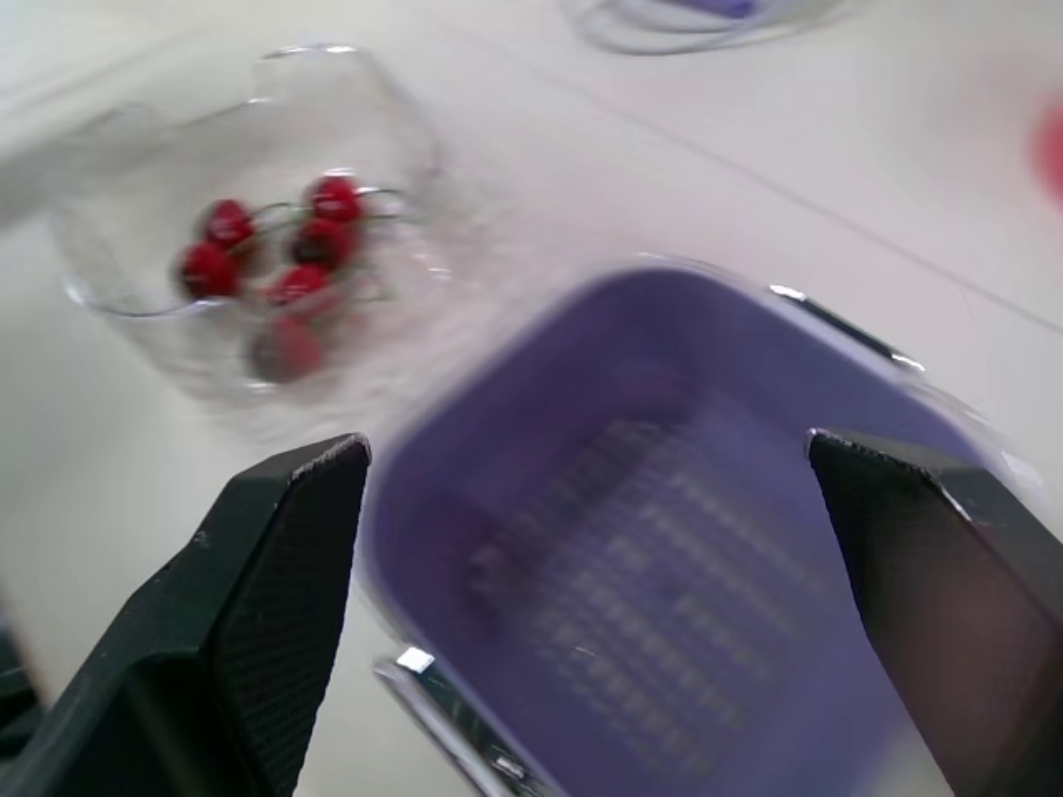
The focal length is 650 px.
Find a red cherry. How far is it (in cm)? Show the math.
Position in the image: (334, 200)
Edges: (309, 200), (359, 200)
Size in the image = 359 - 309 = 50 px
Actual size: about 2.6 cm
Depth = focal length * actual size / size in the image = 650 * 2.6 / 50 = 33.8 cm
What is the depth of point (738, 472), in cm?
23.9
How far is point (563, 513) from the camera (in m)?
0.24
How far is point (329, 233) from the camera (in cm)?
32.6
